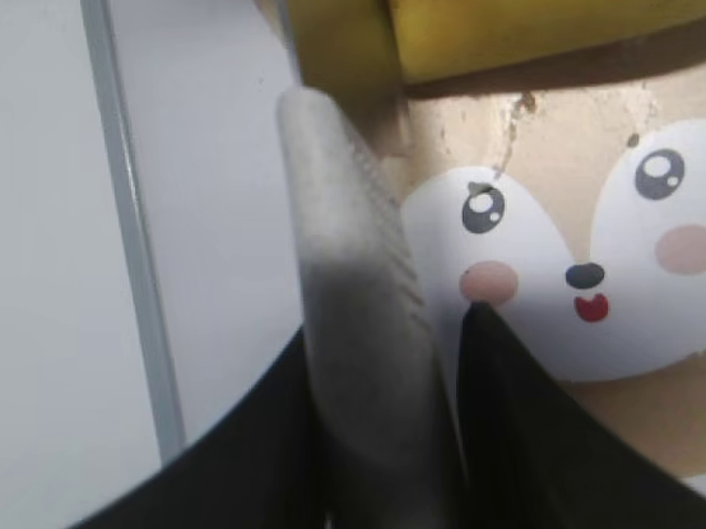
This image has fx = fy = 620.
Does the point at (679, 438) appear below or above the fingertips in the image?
In the image, the point at (679, 438) is below the fingertips.

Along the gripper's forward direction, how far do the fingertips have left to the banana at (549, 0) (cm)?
Measured along the approach axis, the fingertips are short of the banana at (549, 0) by 1.7 centimetres.

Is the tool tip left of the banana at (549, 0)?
Yes

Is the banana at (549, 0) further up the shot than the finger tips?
Yes.

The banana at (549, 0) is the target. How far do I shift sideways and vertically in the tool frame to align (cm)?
To center the banana at (549, 0) on the tool axis, the gripper moves 2.6 centimetres right and 6.4 centimetres up.

